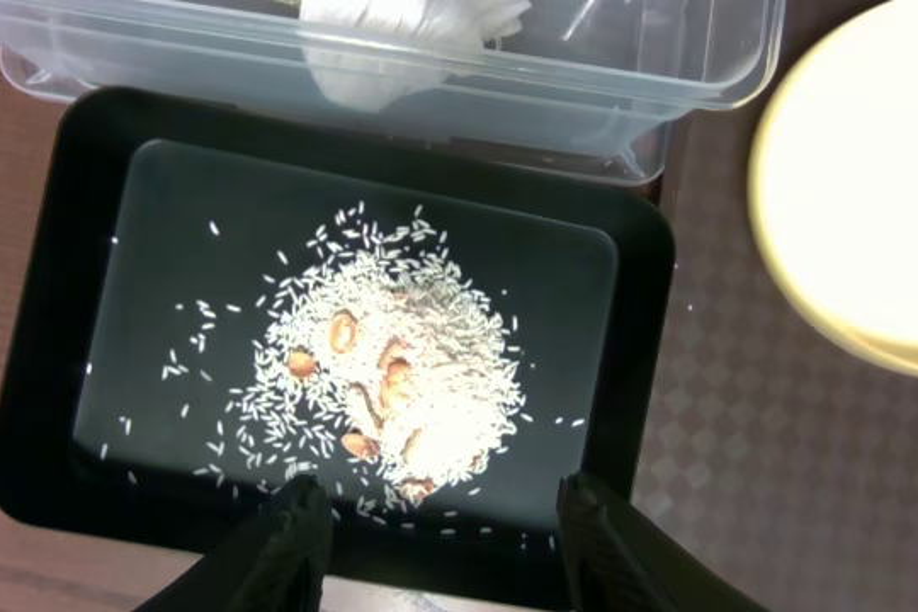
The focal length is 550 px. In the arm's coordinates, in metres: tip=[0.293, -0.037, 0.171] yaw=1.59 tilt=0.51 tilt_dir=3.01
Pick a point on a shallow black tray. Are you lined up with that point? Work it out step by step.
Shallow black tray: at (56, 490)
Going straight down, the gripper lands at: (405, 393)
Gap right in the image ≈ -0.158 m
Gap up in the image ≈ -0.043 m
Image right, in the arm's axes = (cos(yaw), sin(yaw)) = (cos(1.59), sin(1.59)) = (-0.019, 1.000)
Image up, in the arm's axes = (-sin(yaw), cos(yaw)) = (-1.000, -0.019)
Move = gap right × image right + gap up × image up = -0.158 × (-0.019, 1.000) + (-0.043) × (-1.000, -0.019) = (0.046, -0.157) m
Target = tip + move = (0.293, -0.037) + (0.046, -0.157) = (0.339, -0.194) m
Length of the move = √(0.046² + (-0.157)²) = 0.164 m
Lined up (within 0.02 m)? 0.164 ≥ 0.02, so no
